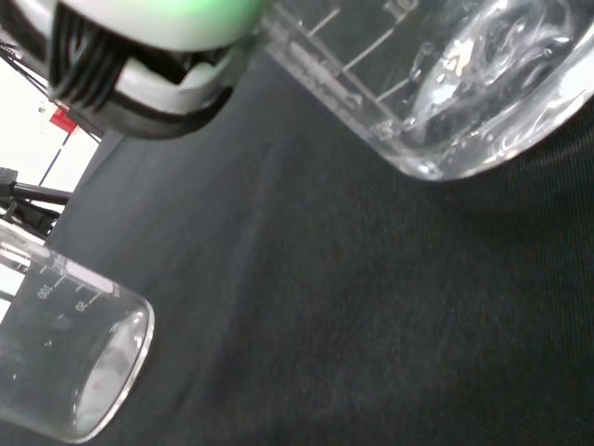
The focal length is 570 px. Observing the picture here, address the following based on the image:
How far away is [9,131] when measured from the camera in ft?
12.32

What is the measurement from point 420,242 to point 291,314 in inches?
1.74

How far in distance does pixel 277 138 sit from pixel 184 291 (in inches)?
2.85

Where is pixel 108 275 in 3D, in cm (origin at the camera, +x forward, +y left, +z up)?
(33.4, 11.2, -3.0)

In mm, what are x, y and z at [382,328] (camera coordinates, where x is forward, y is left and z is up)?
(122, -18, -22)

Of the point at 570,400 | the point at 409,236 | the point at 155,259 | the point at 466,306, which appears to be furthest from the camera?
the point at 155,259

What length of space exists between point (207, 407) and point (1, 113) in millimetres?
4093

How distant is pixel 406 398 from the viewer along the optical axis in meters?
0.11

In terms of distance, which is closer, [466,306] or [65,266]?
[466,306]

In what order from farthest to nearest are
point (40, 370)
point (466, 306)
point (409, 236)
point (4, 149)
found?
1. point (4, 149)
2. point (40, 370)
3. point (409, 236)
4. point (466, 306)

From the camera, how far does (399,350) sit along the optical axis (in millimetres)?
114

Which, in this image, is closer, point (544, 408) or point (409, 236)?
point (544, 408)

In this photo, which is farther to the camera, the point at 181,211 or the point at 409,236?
the point at 181,211

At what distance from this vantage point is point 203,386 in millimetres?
170

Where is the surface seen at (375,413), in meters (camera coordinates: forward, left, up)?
(0.110, -0.015, -0.037)

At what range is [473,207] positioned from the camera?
12.0cm

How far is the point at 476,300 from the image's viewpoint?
0.347ft

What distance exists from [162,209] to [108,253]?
2.77 inches

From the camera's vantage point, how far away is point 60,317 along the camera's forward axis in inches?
8.37

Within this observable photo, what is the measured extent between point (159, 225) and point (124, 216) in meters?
0.09

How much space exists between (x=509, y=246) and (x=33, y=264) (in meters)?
0.17

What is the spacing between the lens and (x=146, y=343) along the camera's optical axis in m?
0.22

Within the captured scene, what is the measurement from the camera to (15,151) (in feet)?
12.52
